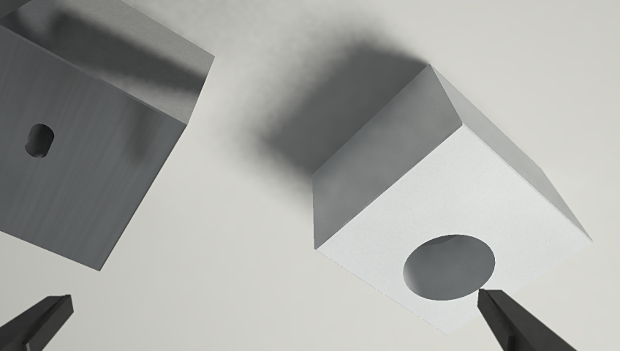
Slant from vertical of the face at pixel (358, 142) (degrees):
0
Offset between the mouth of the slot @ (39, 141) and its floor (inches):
0.5
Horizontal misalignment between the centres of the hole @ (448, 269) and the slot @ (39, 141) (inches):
5.3
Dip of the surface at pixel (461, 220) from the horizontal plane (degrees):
0
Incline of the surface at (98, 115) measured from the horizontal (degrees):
0
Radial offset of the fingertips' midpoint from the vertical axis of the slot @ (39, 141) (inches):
2.8
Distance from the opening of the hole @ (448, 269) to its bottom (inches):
1.2
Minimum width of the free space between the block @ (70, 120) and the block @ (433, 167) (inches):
2.2
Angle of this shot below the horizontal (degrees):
56
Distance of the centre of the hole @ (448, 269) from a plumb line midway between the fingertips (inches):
2.6
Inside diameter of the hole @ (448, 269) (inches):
1.3
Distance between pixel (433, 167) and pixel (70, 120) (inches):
4.1
